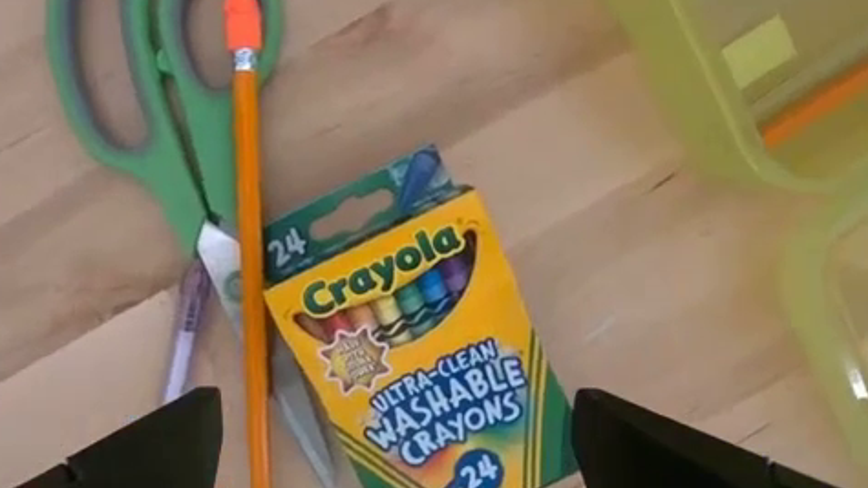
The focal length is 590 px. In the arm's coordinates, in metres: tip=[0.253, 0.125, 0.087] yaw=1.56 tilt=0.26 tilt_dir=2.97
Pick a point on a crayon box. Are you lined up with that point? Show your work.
Crayon box: pixel (419, 371)
Spot straight below the gripper: (371, 341)
Error right in the image: about 0.015 m
Error up in the image: about -0.010 m
Image right, in the arm's axes = (cos(yaw), sin(yaw)) = (cos(1.56), sin(1.56)) = (0.011, 1.000)
Image up, in the arm's axes = (-sin(yaw), cos(yaw)) = (-1.000, 0.011)
Move = error right * image right + error up * image up = 0.015 * (0.011, 1.000) + (-0.010) * (-1.000, 0.011) = (0.010, 0.015) m
Goal = tip + move = (0.253, 0.125) + (0.010, 0.015) = (0.263, 0.140) m
Distance to move = sqrt(0.010^2 + 0.015^2) = 0.018 m
Lined up (within 0.02 m)? 0.018 < 0.02, so yes
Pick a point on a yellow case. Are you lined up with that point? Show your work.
Yellow case: pixel (793, 148)
Spot straight below the gripper: (371, 341)
Error right in the image: about 0.150 m
Error up in the image: about 0.066 m
Image right, in the arm's axes = (cos(yaw), sin(yaw)) = (cos(1.56), sin(1.56)) = (0.011, 1.000)
Image up, in the arm's axes = (-sin(yaw), cos(yaw)) = (-1.000, 0.011)
Move = error right * image right + error up * image up = 0.150 * (0.011, 1.000) + 0.066 * (-1.000, 0.011) = (-0.064, 0.151) m
Goal = tip + move = (0.253, 0.125) + (-0.064, 0.151) = (0.189, 0.276) m
Distance to move = sqrt((-0.064)^2 + 0.151^2) = 0.164 m
Lined up (within 0.02 m)? 0.164 >= 0.02, so no
